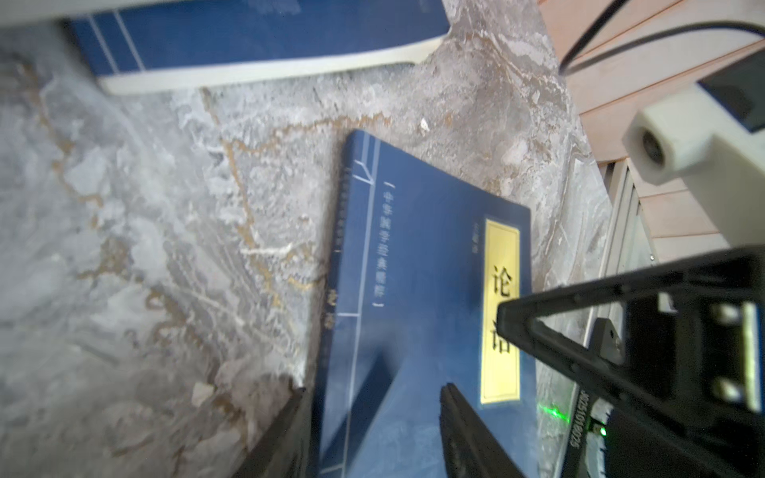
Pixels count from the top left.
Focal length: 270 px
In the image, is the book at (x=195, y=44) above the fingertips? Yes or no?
Yes

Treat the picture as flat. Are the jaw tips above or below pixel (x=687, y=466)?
Above

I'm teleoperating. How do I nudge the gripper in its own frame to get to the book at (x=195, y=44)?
0.050 metres to the left / 0.101 metres up / 0.028 metres forward

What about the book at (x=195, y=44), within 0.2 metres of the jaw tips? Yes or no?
Yes

